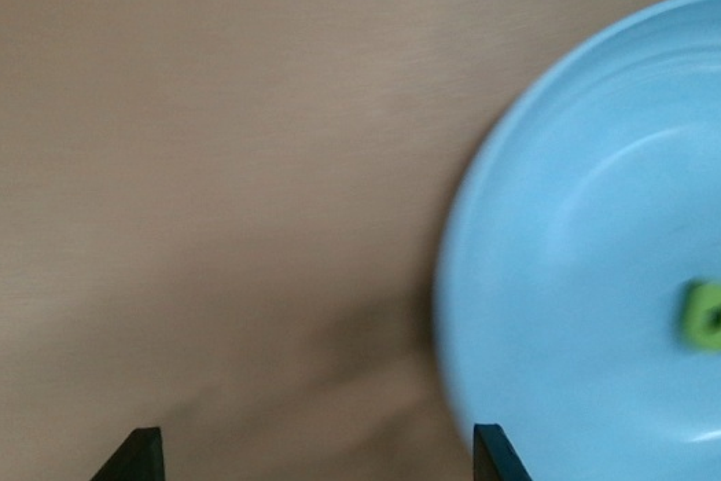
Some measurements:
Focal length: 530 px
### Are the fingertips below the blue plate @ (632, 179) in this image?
Yes.

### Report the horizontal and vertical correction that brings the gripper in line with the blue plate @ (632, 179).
111 millimeters to the right and 79 millimeters up in the tool frame.

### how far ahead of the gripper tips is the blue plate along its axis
The blue plate: 34 millimeters.

